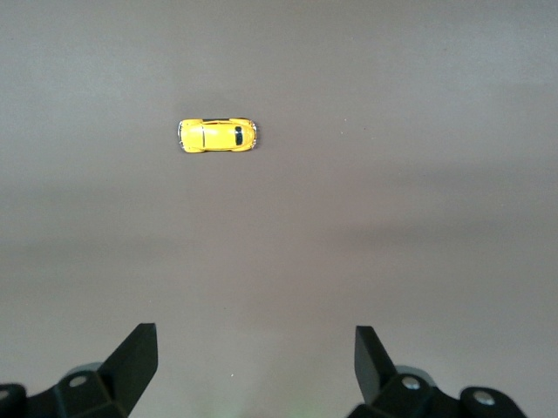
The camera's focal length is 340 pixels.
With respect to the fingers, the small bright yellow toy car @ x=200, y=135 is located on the left.
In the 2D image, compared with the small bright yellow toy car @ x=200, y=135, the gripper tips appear lower.
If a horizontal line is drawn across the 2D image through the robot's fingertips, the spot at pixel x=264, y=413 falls below it.
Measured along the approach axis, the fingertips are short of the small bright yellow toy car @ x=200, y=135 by 12.8 inches.
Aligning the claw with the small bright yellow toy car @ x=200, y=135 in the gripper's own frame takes 3.9 inches to the left and 5.0 inches up.
